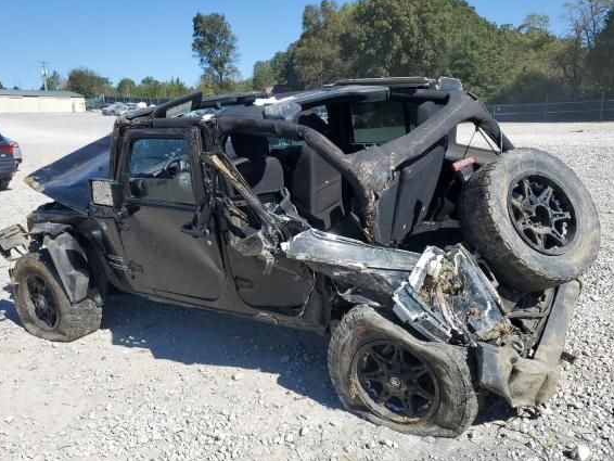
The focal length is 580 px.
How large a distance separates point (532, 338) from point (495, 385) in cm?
69

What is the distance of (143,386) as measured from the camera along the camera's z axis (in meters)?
4.29

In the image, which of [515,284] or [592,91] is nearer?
[515,284]

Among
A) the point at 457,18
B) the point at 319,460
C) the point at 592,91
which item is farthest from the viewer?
the point at 457,18

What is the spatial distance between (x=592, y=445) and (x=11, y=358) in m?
4.47

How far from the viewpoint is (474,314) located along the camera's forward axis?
3.34 m

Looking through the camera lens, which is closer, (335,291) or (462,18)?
(335,291)

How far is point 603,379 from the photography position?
3739 mm

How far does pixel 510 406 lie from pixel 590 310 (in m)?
1.81

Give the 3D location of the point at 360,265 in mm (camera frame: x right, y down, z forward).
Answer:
(309, 200, 3307)

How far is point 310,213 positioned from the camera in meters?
3.94

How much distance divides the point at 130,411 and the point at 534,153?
11.0ft

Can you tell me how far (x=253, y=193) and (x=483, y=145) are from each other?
2937 mm

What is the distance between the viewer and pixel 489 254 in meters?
3.54

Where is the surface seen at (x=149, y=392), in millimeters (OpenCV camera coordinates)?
(-1158, 1186, 4198)

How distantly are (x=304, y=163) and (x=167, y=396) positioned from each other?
1.93 meters

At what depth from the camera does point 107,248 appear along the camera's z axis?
4.85m

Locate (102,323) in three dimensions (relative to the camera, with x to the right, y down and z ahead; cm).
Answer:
(-196, 90, 550)

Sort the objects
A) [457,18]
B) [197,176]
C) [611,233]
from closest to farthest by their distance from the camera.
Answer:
[197,176] → [611,233] → [457,18]

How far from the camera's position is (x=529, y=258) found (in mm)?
3501

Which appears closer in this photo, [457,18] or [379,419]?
[379,419]

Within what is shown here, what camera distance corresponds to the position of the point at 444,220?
449 cm

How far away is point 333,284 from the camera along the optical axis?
3.63 meters
